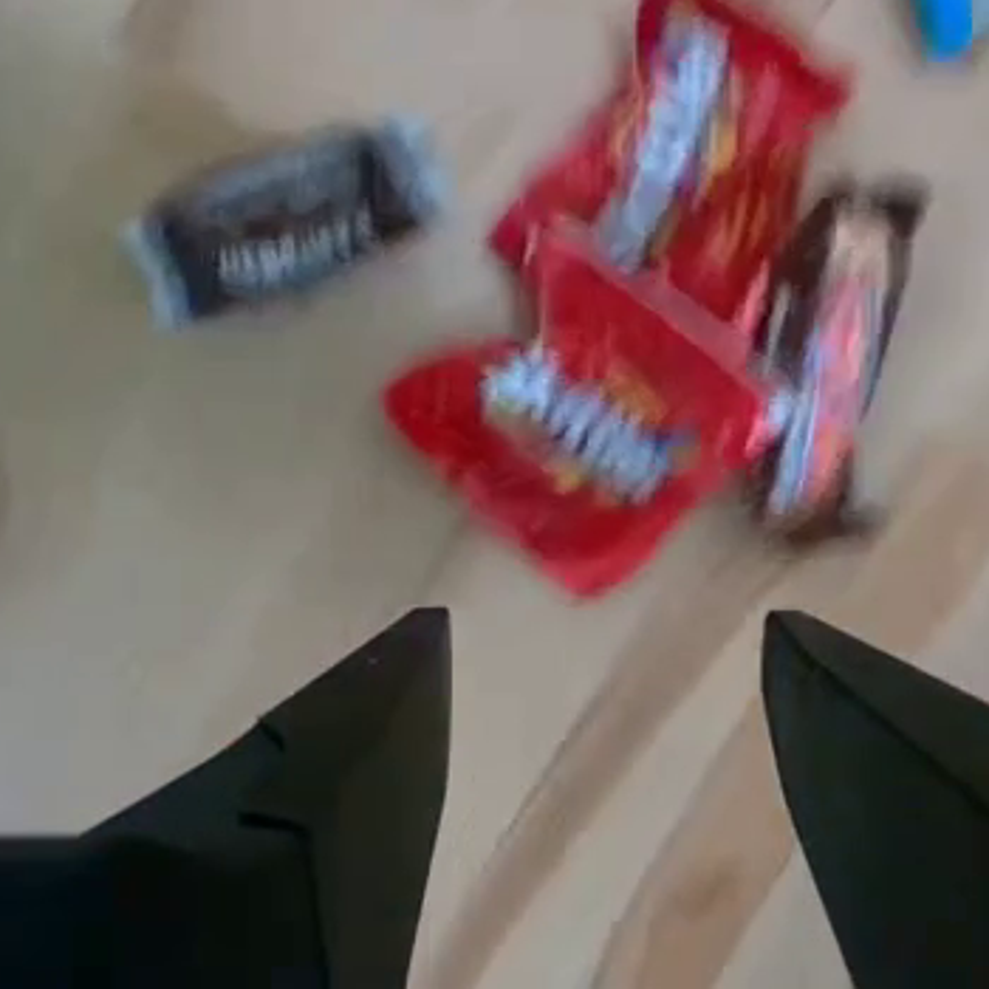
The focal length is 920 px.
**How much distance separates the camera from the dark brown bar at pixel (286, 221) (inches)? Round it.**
8 in

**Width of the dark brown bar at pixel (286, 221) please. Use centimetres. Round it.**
3 cm

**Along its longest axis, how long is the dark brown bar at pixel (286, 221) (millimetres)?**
68 mm

